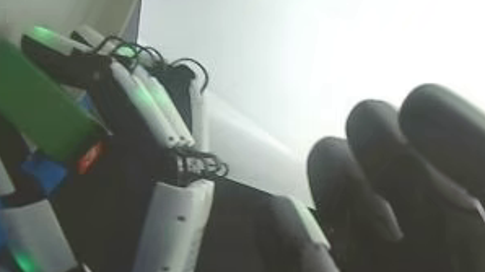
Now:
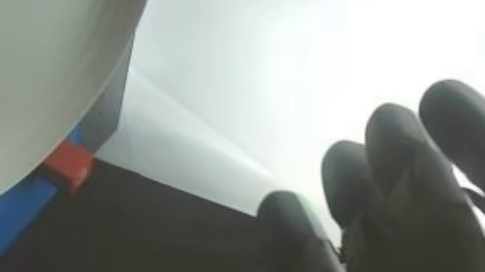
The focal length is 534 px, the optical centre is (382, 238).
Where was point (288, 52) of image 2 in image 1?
[303, 18]
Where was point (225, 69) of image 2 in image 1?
[236, 38]
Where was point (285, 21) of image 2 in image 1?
out of view
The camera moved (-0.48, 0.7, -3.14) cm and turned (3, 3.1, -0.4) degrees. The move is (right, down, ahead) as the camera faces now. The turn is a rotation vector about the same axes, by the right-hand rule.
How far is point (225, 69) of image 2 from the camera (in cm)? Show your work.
Same point in image 1: (236, 38)
Lens distortion: small
Corrected for the turn = (236, 38) rotated by (-3, -3.1, 0.4) degrees = (209, 65)
Parallax in x = 209 - 225 = -16 px
Pixels from centre = 209 - 382 = -173 px
Depth = (focal length · move right - pixels from centre · move ahead) / parallax = (534 · (-0.48) - (-173) · (-3.14)) / (-16) = (-256.32 - 543.22) / (-16) = -799.54 / (-16) = 50.0 cm
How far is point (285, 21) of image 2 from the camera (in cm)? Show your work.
Same point in image 1: out of view, so can't triangulate
Depth ≈ 45.1 cm
